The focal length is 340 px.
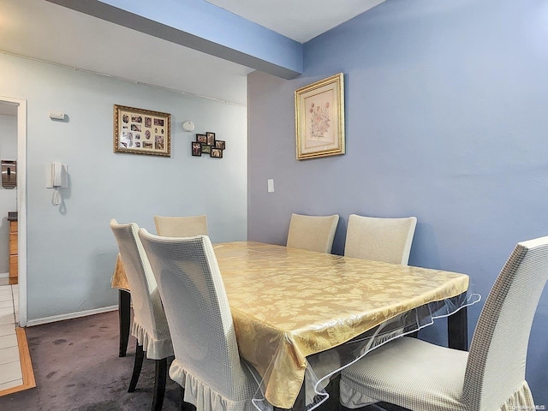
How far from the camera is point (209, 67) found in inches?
126

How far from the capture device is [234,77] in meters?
3.47

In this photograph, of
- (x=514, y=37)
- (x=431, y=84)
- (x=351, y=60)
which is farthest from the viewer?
(x=351, y=60)

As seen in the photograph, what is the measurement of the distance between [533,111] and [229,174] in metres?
3.25

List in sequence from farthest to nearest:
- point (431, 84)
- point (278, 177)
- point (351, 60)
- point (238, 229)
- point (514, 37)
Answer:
point (238, 229) → point (278, 177) → point (351, 60) → point (431, 84) → point (514, 37)

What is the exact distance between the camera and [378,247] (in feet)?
6.70

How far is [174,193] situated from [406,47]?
2.75m

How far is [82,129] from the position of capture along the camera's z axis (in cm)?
323

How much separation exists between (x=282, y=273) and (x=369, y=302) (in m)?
0.53

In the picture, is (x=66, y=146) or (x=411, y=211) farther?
(x=66, y=146)

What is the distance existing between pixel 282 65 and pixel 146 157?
1.82 m

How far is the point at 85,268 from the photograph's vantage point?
3.26 metres

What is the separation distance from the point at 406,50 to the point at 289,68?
95 centimetres

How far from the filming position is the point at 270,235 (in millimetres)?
3188

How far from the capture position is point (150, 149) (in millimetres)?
3627

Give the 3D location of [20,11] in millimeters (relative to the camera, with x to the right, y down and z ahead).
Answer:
(-1692, -1292, 2242)

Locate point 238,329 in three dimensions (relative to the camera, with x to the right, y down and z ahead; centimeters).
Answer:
(-10, 36, 99)

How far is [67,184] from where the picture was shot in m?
3.14

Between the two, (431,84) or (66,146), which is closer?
(431,84)

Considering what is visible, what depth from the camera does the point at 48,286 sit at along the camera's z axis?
121 inches

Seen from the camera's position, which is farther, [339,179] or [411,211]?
[339,179]

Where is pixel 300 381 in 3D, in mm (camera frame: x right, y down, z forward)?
(67, 437, 836)

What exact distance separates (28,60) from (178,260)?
10.1ft
